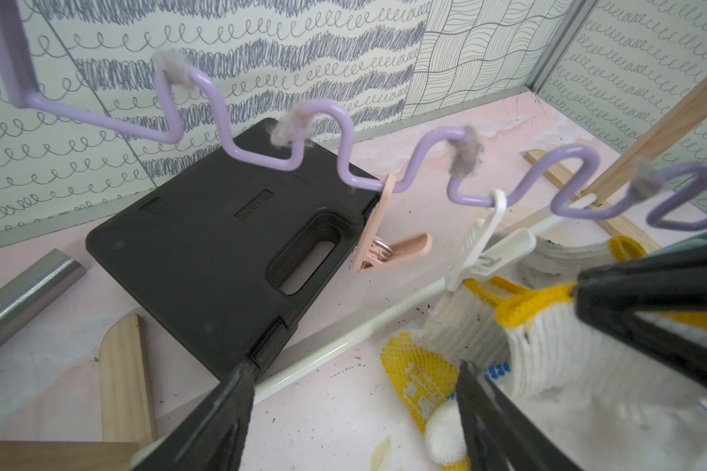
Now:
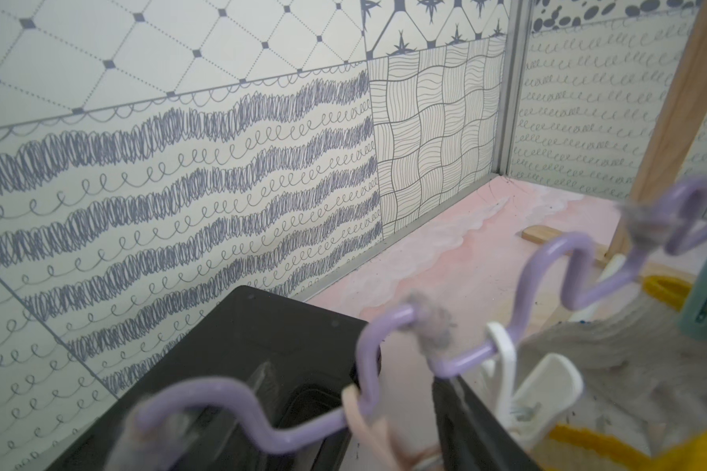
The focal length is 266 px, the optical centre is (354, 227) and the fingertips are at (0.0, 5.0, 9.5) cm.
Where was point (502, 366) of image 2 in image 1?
[492, 217]
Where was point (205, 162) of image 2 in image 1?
out of view
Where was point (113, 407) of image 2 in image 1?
[154, 190]
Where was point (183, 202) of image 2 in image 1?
[230, 6]
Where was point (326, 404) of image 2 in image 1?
[338, 228]
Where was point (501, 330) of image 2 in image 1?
[502, 194]
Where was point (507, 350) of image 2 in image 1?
[501, 207]
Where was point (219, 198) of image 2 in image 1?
[265, 15]
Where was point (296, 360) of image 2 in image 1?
[319, 191]
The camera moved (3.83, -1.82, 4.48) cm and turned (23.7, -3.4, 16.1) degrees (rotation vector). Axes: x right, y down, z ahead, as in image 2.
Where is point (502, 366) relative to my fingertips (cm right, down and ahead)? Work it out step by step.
In image 1: (492, 217)
Lens distortion: small, but non-square pixels can throw off triangulation
Estimated depth ≈ 8.1 cm
Right of the camera ≈ 4.5 cm
Down from the camera ≈ 4.0 cm
From the fingertips = (right, down, depth) − fingertips = (4.5, 4.0, 8.1) − (0.0, 5.0, 9.5) = (4.5, -1.0, -1.4) cm
Would the fingertips close on that exact spot? maybe
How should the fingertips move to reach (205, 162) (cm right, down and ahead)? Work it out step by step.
In image 1: out of view, so can't triangulate
Estimated depth ≈ 28.2 cm
Right of the camera ≈ -15.8 cm
Down from the camera ≈ -6.4 cm
From the fingertips = (right, down, depth) − fingertips = (-15.8, -6.4, 28.2) − (0.0, 5.0, 9.5) = (-15.8, -11.4, 18.7) cm
Would the fingertips close on that exact spot? no
